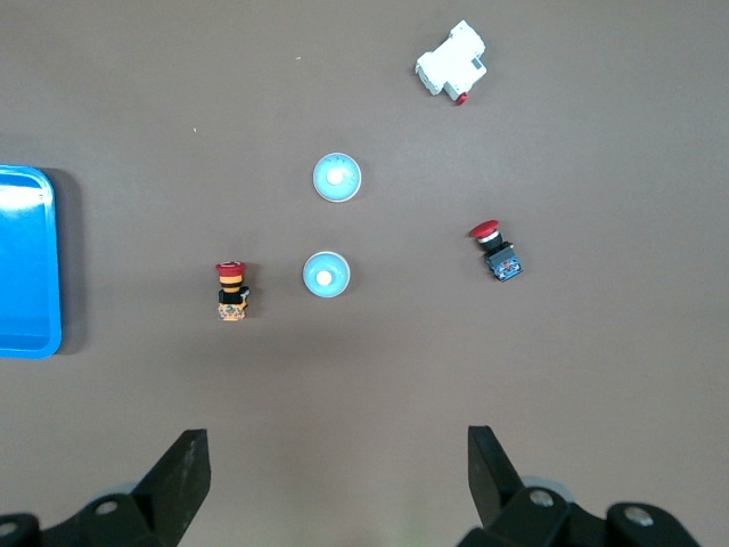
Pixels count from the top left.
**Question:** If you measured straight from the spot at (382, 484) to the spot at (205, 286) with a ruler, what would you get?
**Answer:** 39.5cm

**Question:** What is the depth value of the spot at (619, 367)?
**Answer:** 62.8cm

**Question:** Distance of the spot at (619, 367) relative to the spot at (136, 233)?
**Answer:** 71.0cm

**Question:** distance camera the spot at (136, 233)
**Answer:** 61.2cm

